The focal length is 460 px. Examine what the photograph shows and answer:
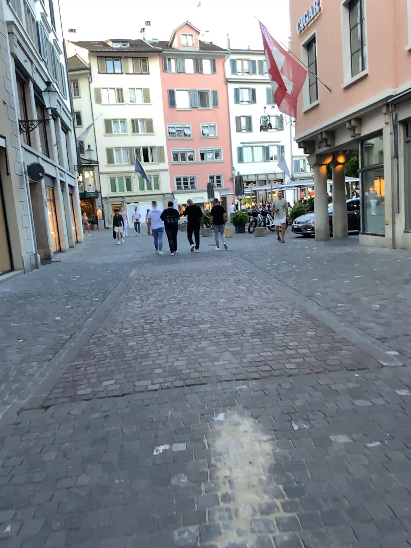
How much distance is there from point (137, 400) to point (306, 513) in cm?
157

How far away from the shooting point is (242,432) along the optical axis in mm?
2541

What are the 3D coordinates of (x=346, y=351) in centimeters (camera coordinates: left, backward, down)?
(-119, -382, 69)

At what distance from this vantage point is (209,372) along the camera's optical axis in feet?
11.7

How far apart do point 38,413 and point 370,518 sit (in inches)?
88.4

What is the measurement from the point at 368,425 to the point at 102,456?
4.76 ft

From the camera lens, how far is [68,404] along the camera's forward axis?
3217 millimetres

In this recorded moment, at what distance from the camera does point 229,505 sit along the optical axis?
1.92 metres

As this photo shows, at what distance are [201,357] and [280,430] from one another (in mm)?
1502

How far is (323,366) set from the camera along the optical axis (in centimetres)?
351

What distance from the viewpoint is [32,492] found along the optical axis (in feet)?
7.18

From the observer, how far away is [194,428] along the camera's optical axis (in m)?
2.64

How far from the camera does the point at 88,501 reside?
2.07 meters

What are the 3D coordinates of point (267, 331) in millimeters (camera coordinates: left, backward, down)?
(-635, -4598, 643)

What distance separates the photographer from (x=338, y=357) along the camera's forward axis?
3.67 meters

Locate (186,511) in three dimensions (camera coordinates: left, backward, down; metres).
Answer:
(0.08, -1.91, 1.02)
